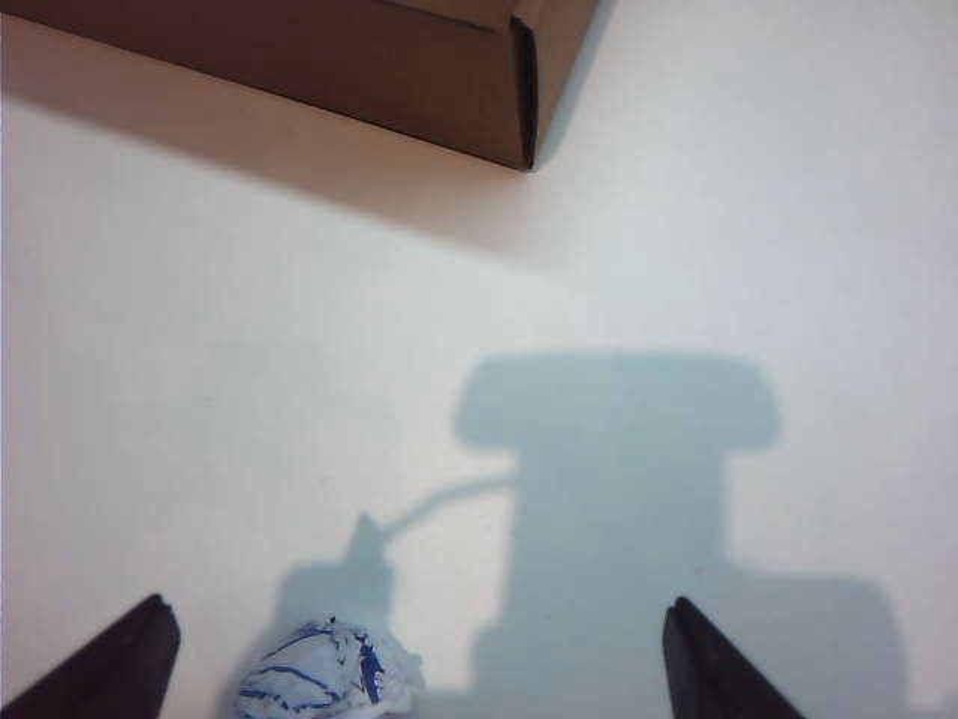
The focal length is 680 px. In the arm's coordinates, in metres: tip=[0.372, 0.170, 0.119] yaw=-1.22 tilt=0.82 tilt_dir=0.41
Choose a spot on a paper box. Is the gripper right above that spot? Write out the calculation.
Paper box: pixel (448, 77)
Where the gripper would land: (476, 586)
Gap right in the image ≈ -0.005 m
Gap up in the image ≈ 0.122 m
Image right, in the arm's axes = (cos(yaw), sin(yaw)) = (cos(-1.22), sin(-1.22)) = (0.344, -0.939)
Image up, in the arm's axes = (-sin(yaw), cos(yaw)) = (0.939, 0.344)
Move = gap right * image right + gap up * image up = -0.005 * (0.344, -0.939) + 0.122 * (0.939, 0.344) = (0.113, 0.047) m
Goal = tip + move = (0.372, 0.170) + (0.113, 0.047) = (0.485, 0.217) m
Length of the move = sqrt(0.113^2 + 0.047^2) = 0.122 m
Lined up (within 0.02 m)? 0.122 >= 0.02, so no
